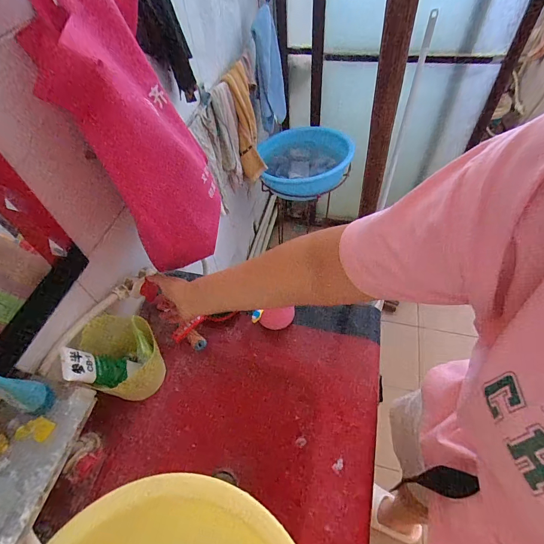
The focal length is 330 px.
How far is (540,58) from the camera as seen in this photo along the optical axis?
185.0 centimetres

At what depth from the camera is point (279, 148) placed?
1.249 meters

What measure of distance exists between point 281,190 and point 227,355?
2.146 feet

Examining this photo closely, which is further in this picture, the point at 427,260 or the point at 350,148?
the point at 350,148

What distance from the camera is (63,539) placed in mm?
417

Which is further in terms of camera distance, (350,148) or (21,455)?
(350,148)

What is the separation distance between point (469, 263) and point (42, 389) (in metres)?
0.509

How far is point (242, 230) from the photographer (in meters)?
1.498

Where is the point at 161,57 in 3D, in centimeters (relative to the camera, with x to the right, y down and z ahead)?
(-21.7, -42.2, 64.2)

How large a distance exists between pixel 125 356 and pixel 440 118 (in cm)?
142.0

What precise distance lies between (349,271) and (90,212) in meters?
0.487

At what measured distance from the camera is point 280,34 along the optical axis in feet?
3.851

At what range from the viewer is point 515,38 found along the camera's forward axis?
114.7 cm

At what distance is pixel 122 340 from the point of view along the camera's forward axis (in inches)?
23.39

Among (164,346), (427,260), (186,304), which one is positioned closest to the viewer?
(427,260)

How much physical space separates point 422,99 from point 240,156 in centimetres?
71.3

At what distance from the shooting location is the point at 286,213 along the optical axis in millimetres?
1724

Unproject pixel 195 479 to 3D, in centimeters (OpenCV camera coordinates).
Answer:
(-10.3, 27.7, 45.6)

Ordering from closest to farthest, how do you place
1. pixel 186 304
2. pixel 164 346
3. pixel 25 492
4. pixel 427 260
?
pixel 427 260 → pixel 25 492 → pixel 186 304 → pixel 164 346

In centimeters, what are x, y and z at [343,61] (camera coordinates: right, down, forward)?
(24.9, -73.3, 114.6)

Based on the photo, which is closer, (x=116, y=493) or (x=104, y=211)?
(x=116, y=493)

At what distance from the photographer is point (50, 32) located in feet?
1.246

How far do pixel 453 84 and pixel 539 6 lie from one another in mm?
396
